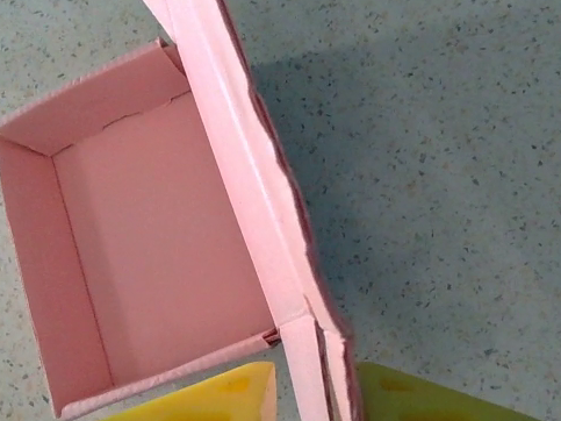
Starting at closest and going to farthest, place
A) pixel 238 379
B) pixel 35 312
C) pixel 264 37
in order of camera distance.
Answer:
pixel 238 379, pixel 35 312, pixel 264 37

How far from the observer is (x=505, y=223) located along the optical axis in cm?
21.3

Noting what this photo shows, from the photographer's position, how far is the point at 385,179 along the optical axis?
0.753 feet

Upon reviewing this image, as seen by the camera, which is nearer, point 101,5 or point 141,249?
point 141,249

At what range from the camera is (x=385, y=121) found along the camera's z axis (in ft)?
0.77

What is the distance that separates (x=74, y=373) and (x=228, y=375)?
175mm

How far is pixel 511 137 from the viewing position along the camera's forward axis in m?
0.22

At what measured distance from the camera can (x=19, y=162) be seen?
0.822ft

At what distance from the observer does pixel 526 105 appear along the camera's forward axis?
21.7 centimetres

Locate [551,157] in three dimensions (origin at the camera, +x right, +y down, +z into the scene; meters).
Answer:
(0.131, -0.026, 0.212)

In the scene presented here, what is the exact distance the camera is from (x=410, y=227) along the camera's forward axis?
22.4cm

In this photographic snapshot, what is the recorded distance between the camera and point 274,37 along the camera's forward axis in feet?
0.83

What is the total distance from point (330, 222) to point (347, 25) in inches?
4.25

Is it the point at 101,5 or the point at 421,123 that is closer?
the point at 421,123

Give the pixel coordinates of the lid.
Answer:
(239, 152)

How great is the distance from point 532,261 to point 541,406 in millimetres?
66

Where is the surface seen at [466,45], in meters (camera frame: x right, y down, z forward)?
(0.095, -0.084, 0.228)

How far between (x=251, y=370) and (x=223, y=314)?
0.16 m
